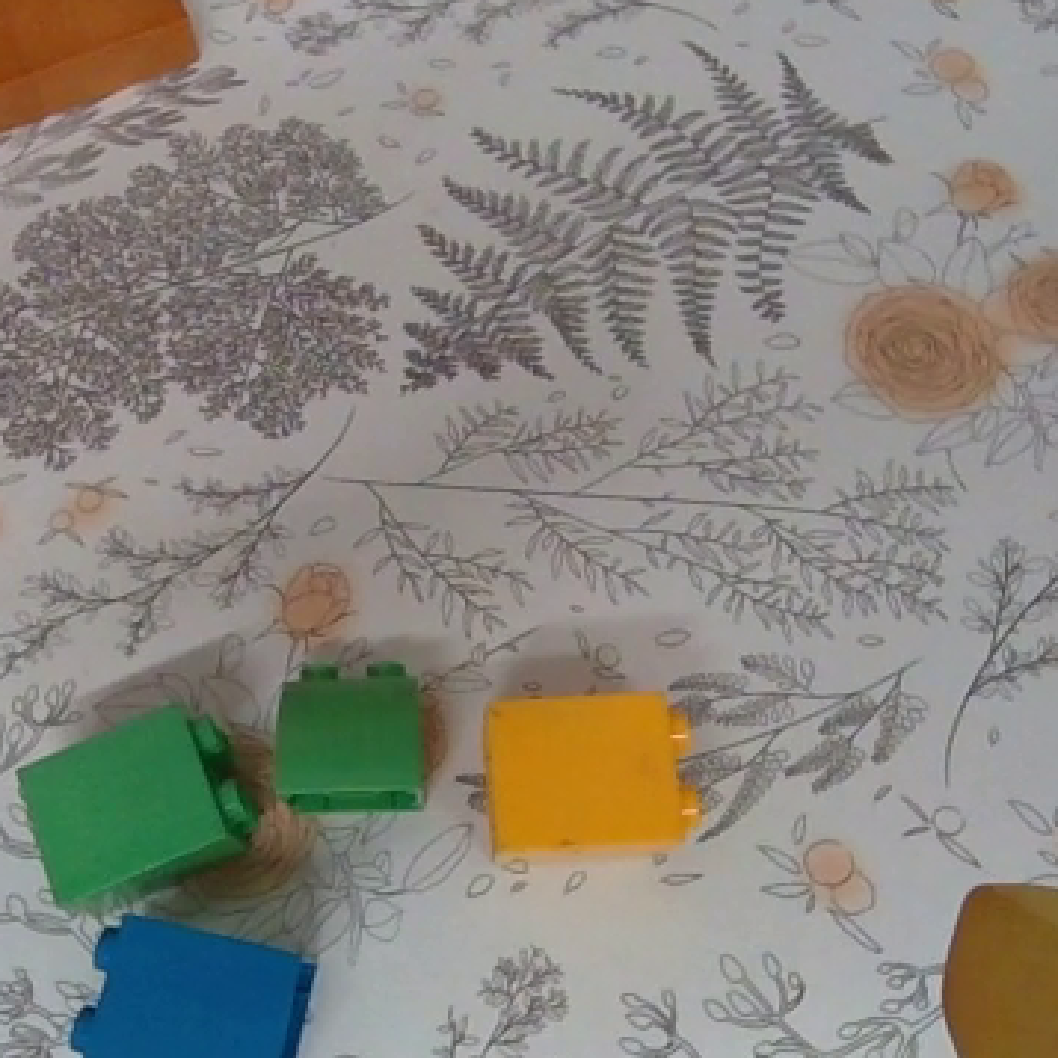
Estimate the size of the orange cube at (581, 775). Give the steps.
Real size ≈ 3.9 cm
Opposite edges: (487, 782), (676, 770)
Size in the image = √((676 - 487)² + (782 - 770)²) = 189 px
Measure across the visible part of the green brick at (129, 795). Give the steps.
Real size ≈ 3.4 cm
Opposite edges: (104, 734), (166, 882)
Size in the image = √((166 - 104)² + (882 - 734)²) = 160 px
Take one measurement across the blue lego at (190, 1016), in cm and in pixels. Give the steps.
Real size ≈ 4.1 cm
Opposite edges: (101, 992), (298, 1045)
Size in the image = √((298 - 101)² + (1045 - 992)²) = 204 px
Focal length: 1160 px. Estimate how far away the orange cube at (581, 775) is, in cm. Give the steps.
Depth = focal length · real size / size in the image = 1160 · 3.9 / 189 = 23.9 cm
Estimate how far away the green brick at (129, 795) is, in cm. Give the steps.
Depth = focal length · real size / size in the image = 1160 · 3.4 / 160 = 24.6 cm
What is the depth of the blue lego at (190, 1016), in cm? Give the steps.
Depth = focal length · real size / size in the image = 1160 · 4.1 / 204 = 23.3 cm
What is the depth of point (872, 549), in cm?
28.8
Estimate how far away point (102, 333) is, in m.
0.328
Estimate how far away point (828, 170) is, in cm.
33.1
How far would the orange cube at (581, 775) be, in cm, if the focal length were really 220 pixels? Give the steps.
Depth = focal length · real size / size in the image = 220 · 3.9 / 189 = 4.5 cm
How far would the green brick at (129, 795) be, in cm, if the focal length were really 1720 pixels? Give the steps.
Depth = focal length · real size / size in the image = 1720 · 3.4 / 160 = 36.5 cm
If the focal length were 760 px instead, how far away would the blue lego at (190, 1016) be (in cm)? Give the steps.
Depth = focal length · real size / size in the image = 760 · 4.1 / 204 = 15.3 cm
